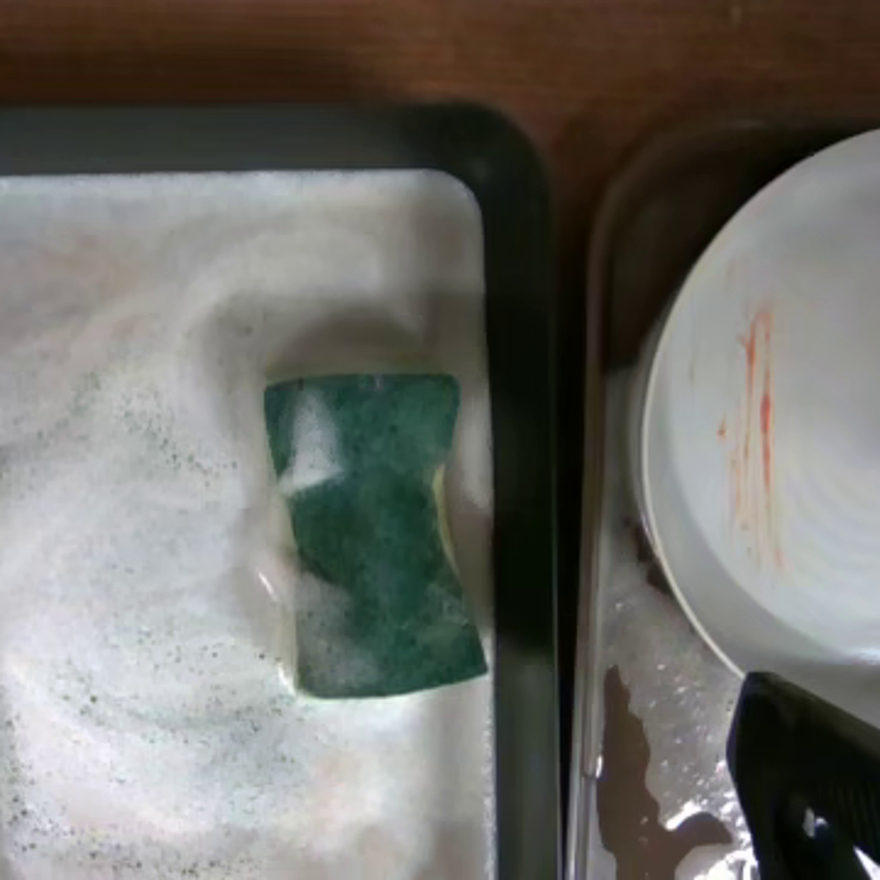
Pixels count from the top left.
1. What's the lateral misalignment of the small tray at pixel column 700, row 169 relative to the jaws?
Right by 4.4 inches
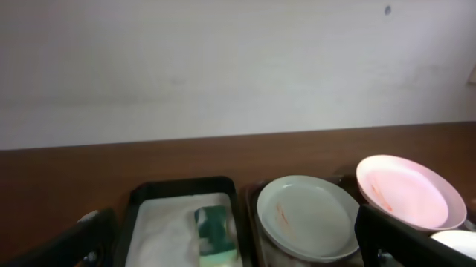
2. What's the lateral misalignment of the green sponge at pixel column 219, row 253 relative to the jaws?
Left by 1.1 inches
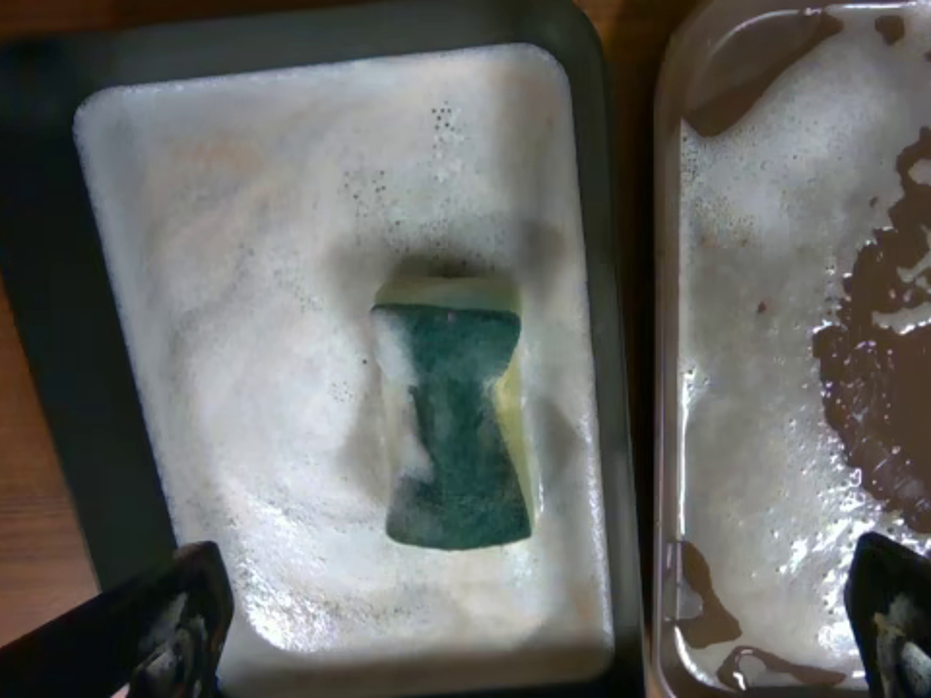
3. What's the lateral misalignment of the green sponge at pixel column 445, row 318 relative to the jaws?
Left by 1.2 inches
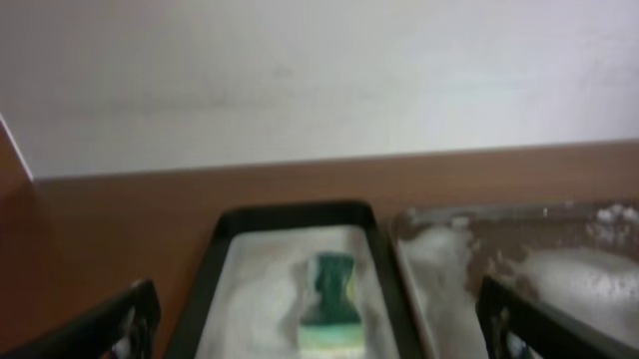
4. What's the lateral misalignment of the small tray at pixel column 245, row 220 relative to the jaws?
Left by 3.8 inches
